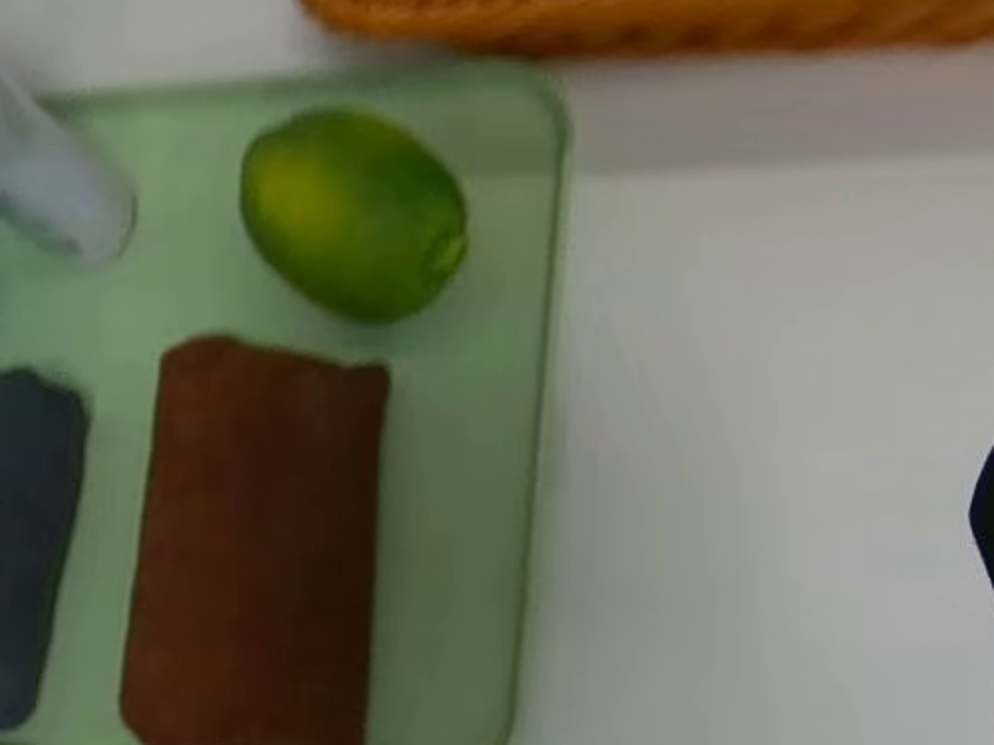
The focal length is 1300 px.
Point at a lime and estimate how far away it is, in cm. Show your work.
Pixel: (354, 213)
Opposite edges: (271, 127), (438, 295)
Apparent size = √((438 - 271)² + (295 - 127)²) = 237 px
True size ≈ 7.6 cm
Distance = focal length · true size / apparent size = 1300 · 7.6 / 237 = 41.7 cm
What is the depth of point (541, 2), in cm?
39.7
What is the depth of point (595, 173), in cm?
47.0
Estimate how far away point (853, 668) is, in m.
0.395
